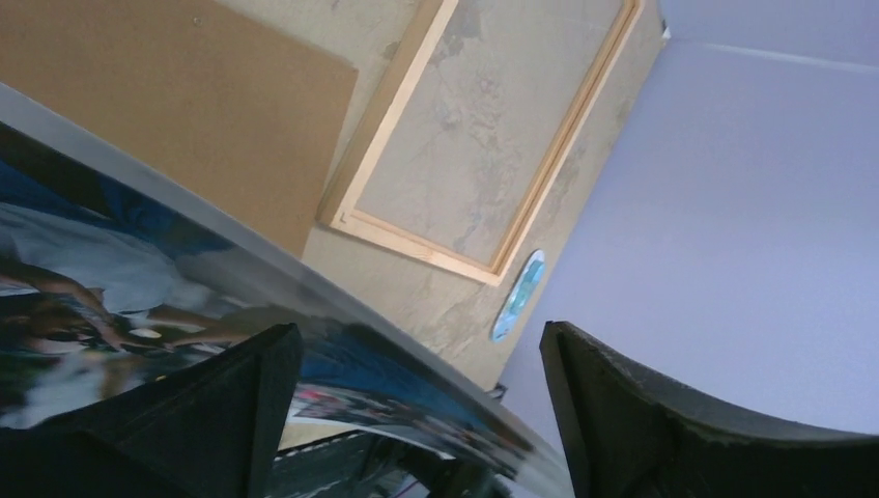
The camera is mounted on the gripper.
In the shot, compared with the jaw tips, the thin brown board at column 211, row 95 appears higher.
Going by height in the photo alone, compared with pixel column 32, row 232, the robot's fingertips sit lower.
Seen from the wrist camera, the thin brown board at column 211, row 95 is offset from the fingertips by 4.8 inches to the left.
